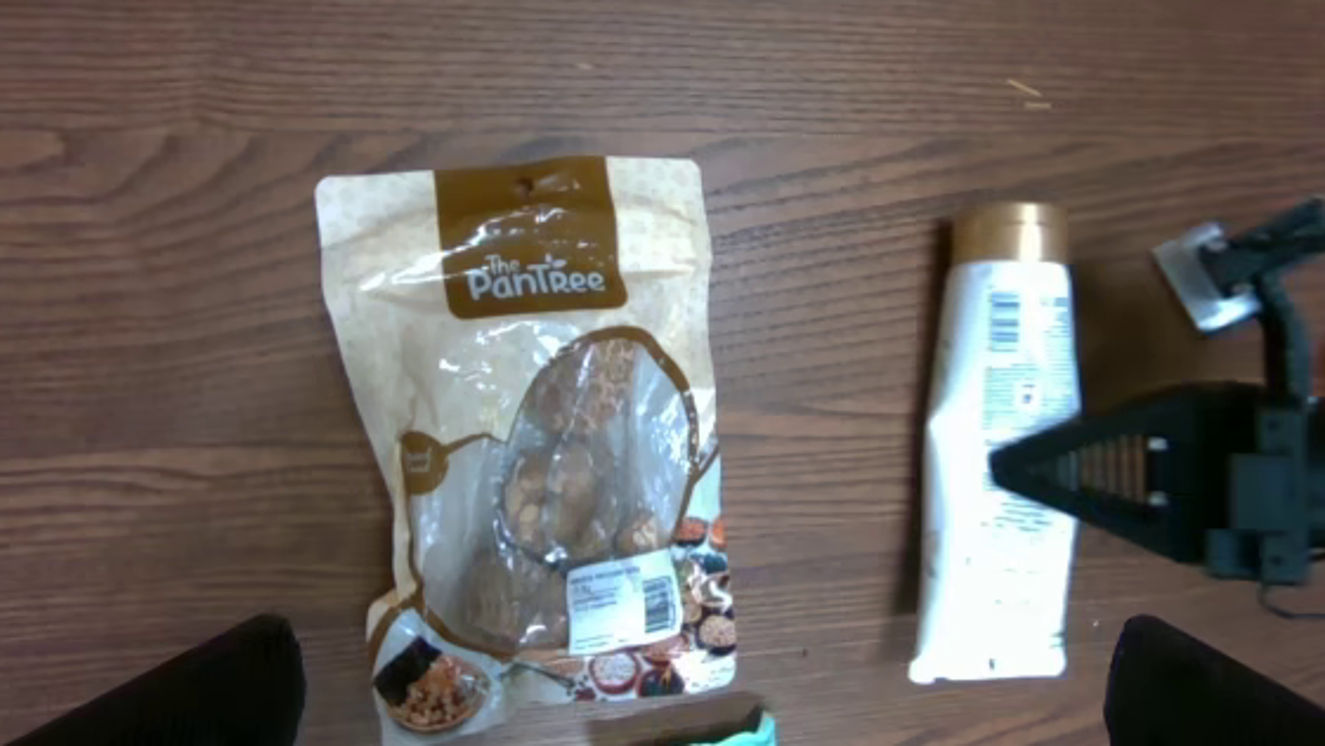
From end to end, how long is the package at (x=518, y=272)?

Approx. 217 millimetres

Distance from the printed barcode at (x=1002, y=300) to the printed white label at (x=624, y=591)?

Approx. 203 millimetres

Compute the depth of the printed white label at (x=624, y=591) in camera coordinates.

Approx. 315 millimetres

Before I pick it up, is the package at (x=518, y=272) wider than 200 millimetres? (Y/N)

N

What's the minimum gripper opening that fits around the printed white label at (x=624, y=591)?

Approx. 45 millimetres

